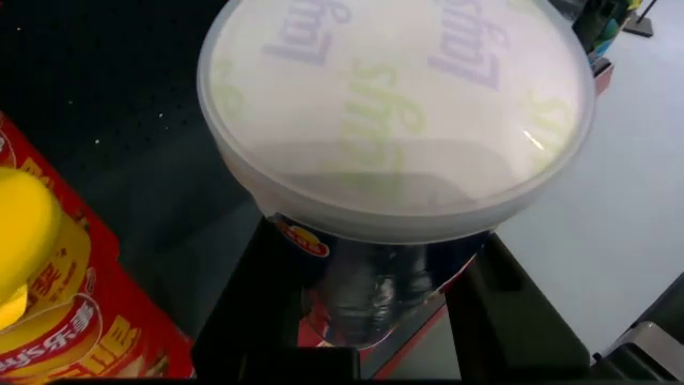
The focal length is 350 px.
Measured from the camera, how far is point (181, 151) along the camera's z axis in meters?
0.44

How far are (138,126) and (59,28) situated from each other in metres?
0.12

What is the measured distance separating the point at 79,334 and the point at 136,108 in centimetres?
32.3

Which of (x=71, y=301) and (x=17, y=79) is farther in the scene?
(x=17, y=79)

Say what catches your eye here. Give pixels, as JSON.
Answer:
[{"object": "blue can", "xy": [395, 107]}]

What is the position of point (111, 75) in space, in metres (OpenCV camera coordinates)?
(-0.242, -0.133, 0.362)

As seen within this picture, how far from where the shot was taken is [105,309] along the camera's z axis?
0.16 meters

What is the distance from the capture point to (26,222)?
0.12m

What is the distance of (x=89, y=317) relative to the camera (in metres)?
0.15

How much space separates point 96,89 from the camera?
0.36m

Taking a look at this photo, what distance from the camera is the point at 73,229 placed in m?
0.14

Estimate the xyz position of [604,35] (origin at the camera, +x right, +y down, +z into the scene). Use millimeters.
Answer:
(394, -250, 519)

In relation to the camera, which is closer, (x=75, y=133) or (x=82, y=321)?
(x=82, y=321)

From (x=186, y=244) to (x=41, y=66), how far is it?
0.693 ft

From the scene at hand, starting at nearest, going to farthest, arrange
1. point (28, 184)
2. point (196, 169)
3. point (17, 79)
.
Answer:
point (28, 184), point (17, 79), point (196, 169)

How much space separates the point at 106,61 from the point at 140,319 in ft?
0.95

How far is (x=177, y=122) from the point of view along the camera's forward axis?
443mm

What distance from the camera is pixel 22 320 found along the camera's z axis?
4.86 inches
